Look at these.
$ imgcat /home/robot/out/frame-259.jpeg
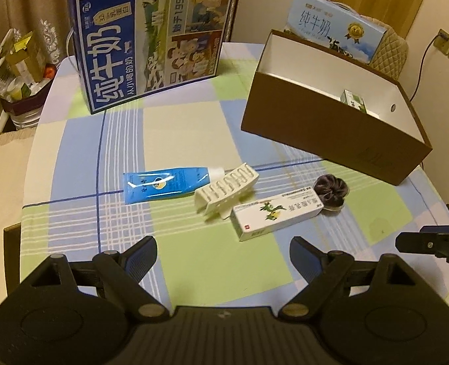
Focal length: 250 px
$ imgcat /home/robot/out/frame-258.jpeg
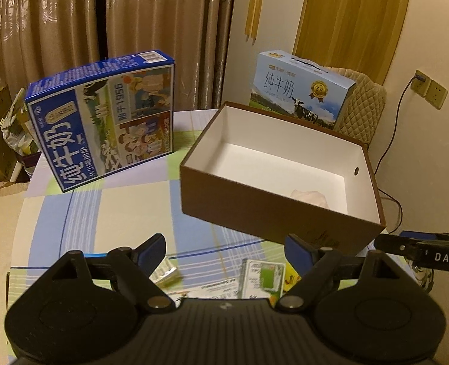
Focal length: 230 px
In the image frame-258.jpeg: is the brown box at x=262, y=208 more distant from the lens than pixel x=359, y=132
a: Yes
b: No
b

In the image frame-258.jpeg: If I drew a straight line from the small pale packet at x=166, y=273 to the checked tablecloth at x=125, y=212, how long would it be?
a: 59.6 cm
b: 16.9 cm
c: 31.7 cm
b

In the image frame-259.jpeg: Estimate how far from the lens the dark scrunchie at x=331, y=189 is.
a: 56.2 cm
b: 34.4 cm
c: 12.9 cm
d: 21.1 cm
b

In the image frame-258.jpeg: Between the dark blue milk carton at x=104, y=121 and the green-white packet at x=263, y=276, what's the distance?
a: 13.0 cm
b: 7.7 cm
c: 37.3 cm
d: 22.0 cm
c

